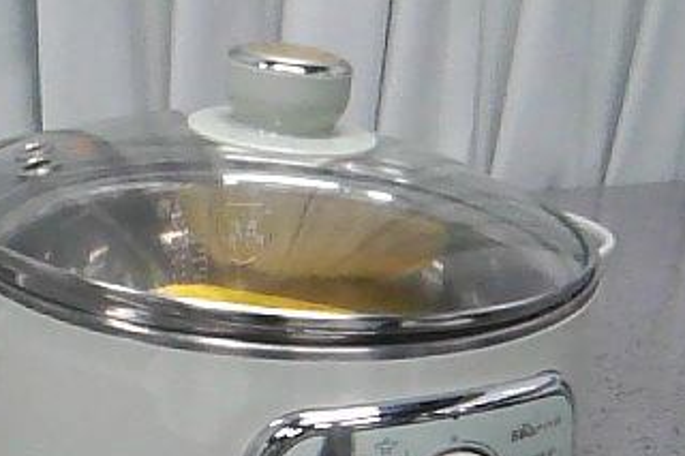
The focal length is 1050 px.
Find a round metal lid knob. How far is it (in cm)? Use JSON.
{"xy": [290, 90], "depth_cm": 36.2}
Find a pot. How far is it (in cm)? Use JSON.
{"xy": [172, 371], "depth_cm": 29.7}
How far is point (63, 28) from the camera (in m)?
0.758
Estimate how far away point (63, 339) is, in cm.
30.8
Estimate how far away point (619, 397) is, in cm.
59.4
